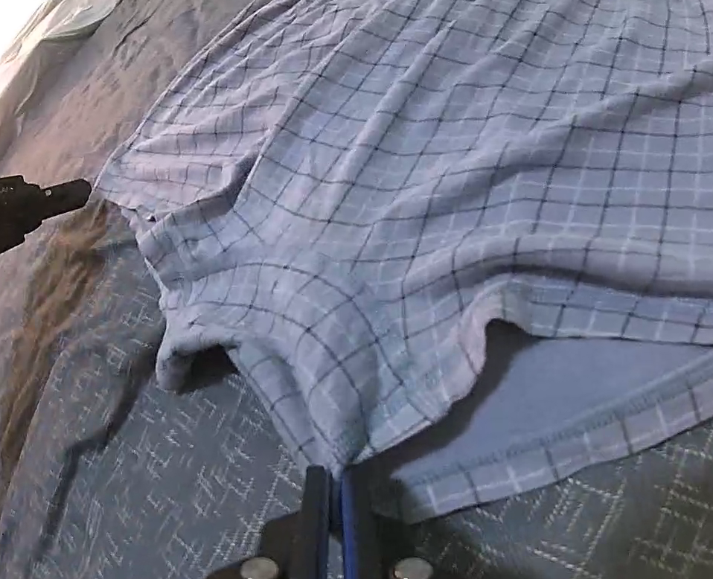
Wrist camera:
Operator: So how far away from us is point (207,233) in this picture? Use cm.
Robot: 21.5
Operator: So how far away from us is point (615,41) in this picture? Use cm.
Robot: 14.9
Operator: So how far away from us is point (163,565) in this picture? Use cm.
Robot: 15.8
Operator: So how far away from us is point (243,298) in this picture? Use cm.
Robot: 17.9
Operator: So how far away from us is point (270,341) in this picture? Use cm.
Robot: 15.9
